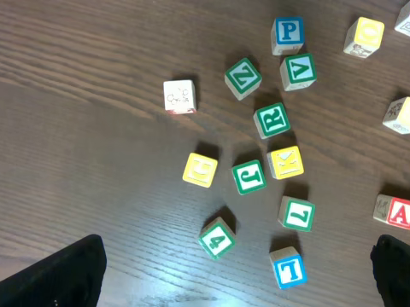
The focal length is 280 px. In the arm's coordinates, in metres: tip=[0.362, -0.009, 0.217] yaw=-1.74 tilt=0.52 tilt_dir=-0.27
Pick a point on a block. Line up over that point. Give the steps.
Block: at (402, 212)
Going straight down, the gripper lands at: (224, 194)
Gap right in the picture ≈ 0.190 m
Gap up in the picture ≈ -0.016 m
Picture right, in the arm's axes = (cos(yaw), sin(yaw)) = (cos(-1.74), sin(-1.74)) = (-0.168, -0.986)
Picture up, in the arm's axes = (-sin(yaw), cos(yaw)) = (0.986, -0.168)
Move = gap right * picture right + gap up * picture up = 0.190 * (-0.168, -0.986) + (-0.016) * (0.986, -0.168) = (-0.048, -0.185) m
Goal = tip + move = (0.362, -0.009) + (-0.048, -0.185) = (0.314, -0.194) m
Length of the move = sqrt((-0.048)^2 + (-0.185)^2) = 0.191 m
Already lined up (within 0.02 m)? 0.191 >= 0.02, so no
